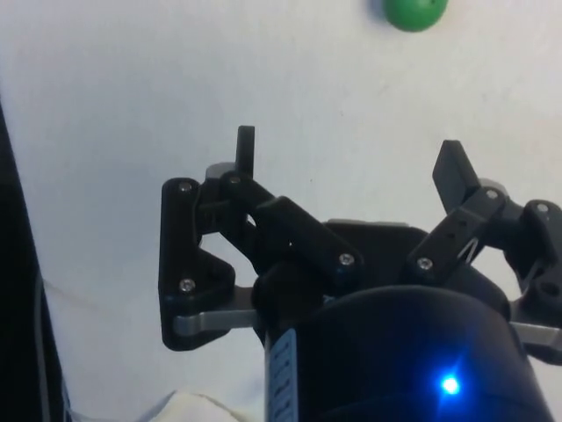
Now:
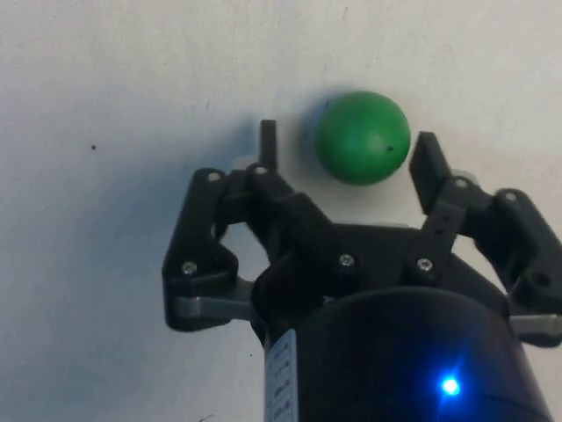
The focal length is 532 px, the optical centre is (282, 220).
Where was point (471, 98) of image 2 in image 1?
out of view
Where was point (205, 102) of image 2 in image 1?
out of view
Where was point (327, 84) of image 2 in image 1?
out of view
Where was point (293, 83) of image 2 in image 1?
out of view
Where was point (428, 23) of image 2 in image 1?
out of view
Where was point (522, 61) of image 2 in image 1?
out of view
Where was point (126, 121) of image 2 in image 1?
out of view
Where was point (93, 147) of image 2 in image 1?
out of view
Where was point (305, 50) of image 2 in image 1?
out of view
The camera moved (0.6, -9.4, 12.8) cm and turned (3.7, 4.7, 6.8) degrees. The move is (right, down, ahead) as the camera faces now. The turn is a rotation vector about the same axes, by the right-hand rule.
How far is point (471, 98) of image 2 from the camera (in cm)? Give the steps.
Same point in image 1: out of view, so can't triangulate
Estimated depth ≈ 26.3 cm
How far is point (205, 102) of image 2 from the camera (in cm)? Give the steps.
Same point in image 1: out of view, so can't triangulate
Estimated depth ≈ 24.5 cm
